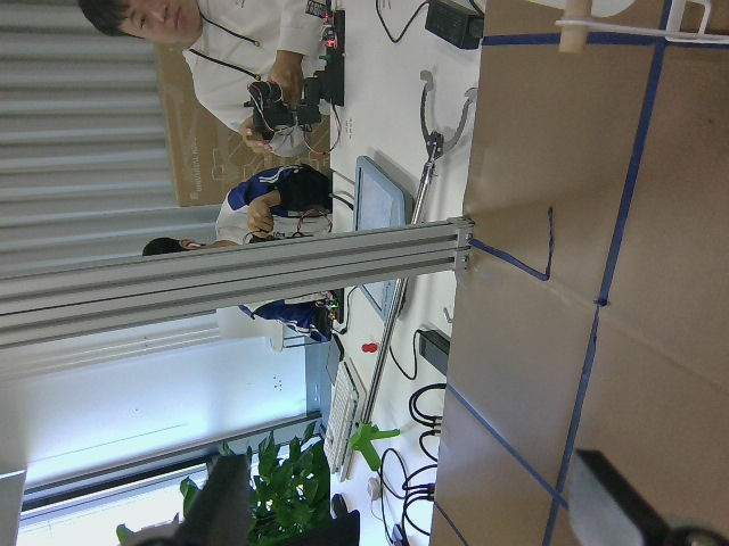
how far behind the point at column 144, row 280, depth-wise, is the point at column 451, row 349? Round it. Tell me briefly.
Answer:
Roughly 10 inches.
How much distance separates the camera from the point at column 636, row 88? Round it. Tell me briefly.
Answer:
Roughly 18 inches from the viewpoint.
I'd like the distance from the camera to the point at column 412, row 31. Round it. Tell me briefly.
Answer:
The camera is 35 inches from the point at column 412, row 31.
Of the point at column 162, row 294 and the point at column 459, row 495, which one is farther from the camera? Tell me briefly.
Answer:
Farther: the point at column 459, row 495
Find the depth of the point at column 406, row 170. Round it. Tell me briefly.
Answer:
Its depth is about 39 inches.
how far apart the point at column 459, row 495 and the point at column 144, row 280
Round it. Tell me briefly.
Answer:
That's roughly 23 inches.
